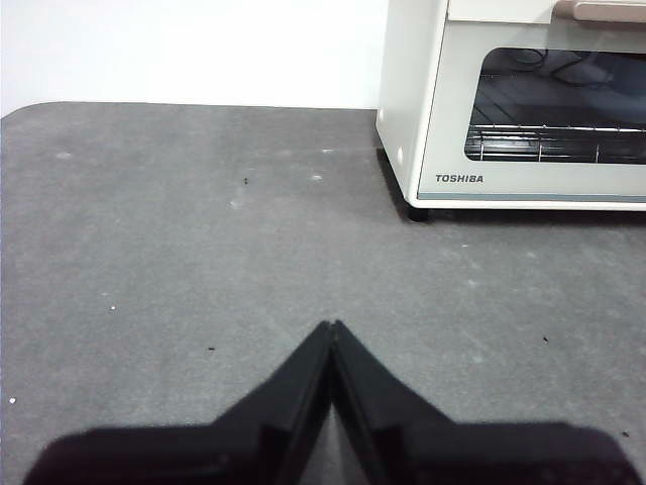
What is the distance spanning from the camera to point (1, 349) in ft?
0.905

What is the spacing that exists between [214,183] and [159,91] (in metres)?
0.293

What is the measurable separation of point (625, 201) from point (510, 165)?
118 millimetres

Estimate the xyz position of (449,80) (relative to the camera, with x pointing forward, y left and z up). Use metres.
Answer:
(0.342, -0.088, 0.121)

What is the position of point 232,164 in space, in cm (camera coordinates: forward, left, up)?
(51.8, 11.1, 8.9)

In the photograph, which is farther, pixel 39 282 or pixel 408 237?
pixel 408 237

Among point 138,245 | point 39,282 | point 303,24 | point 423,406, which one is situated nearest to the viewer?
point 423,406

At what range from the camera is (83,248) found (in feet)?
1.200

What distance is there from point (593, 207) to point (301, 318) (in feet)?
0.929

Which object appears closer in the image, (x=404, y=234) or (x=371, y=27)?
(x=404, y=234)

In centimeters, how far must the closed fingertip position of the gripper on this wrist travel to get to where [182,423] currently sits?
15.4

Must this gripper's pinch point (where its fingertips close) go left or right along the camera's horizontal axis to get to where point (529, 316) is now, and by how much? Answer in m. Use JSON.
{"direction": "right", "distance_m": 0.139}

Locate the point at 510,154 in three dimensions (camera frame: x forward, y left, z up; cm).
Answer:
(38.2, -14.9, 7.4)

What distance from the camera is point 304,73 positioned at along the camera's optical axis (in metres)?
0.680

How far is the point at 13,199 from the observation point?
0.427 metres

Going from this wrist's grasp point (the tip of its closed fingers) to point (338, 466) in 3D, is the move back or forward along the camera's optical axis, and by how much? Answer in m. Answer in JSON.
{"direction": "forward", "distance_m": 0.101}

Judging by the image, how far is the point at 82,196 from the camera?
0.437 metres

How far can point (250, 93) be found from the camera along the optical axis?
27.19 inches

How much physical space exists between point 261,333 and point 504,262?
210mm

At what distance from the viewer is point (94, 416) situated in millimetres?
241

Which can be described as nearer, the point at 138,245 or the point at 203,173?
the point at 138,245

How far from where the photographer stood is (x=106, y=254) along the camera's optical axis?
1.183 ft

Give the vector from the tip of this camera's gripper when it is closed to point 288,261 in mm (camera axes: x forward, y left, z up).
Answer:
(242, 35, 15)

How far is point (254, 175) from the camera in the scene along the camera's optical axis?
49.6cm

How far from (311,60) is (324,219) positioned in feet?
1.139

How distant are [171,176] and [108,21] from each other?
0.988ft

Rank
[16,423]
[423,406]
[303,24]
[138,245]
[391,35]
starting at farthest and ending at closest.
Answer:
[303,24]
[391,35]
[138,245]
[16,423]
[423,406]
